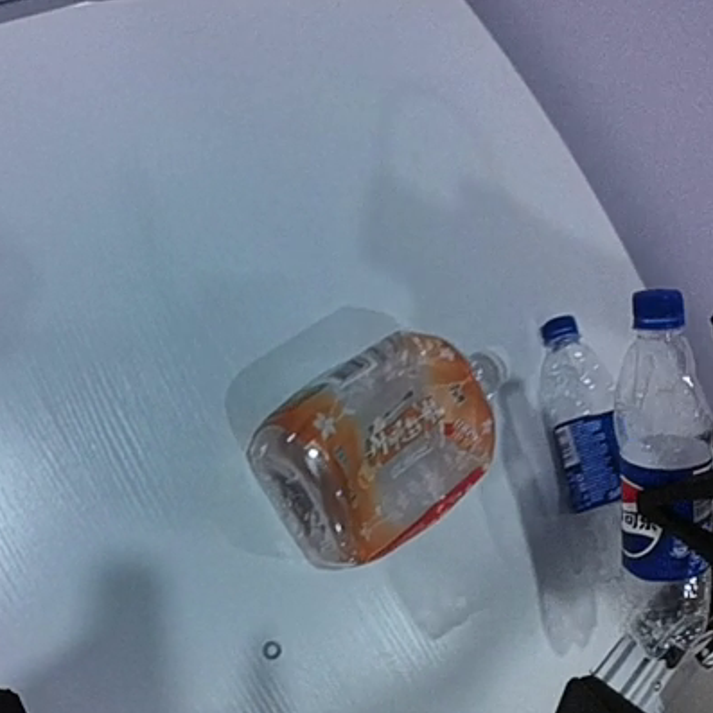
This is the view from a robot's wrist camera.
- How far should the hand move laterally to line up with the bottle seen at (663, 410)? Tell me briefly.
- About 0.238m right.
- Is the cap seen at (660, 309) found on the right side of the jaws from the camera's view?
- yes
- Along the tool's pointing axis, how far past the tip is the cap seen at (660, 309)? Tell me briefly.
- About 0.253m.
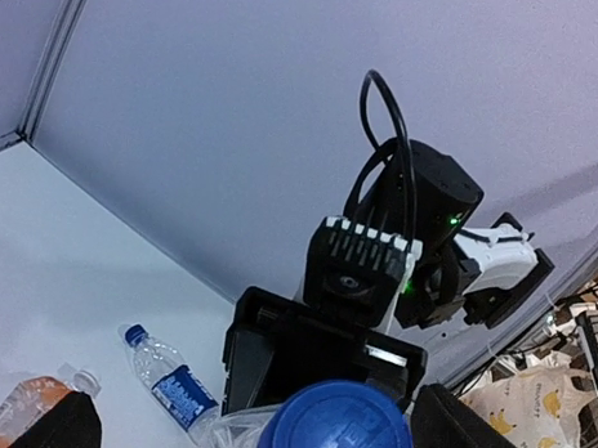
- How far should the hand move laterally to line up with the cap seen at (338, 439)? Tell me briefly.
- About 0.020m right.
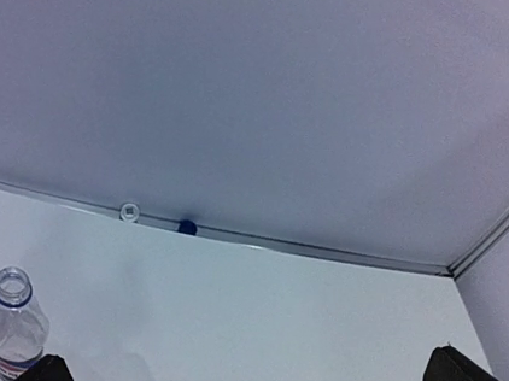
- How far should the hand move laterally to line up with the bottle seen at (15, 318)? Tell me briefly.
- About 0.173m left.
